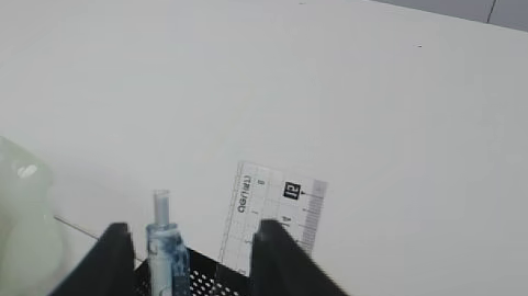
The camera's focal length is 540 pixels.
[INFO] lateral gap from the jaws to the blue pen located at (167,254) (m): left 0.007
[INFO] hand-cam up/down offset from the tool axis to the blue pen (m): down 0.037
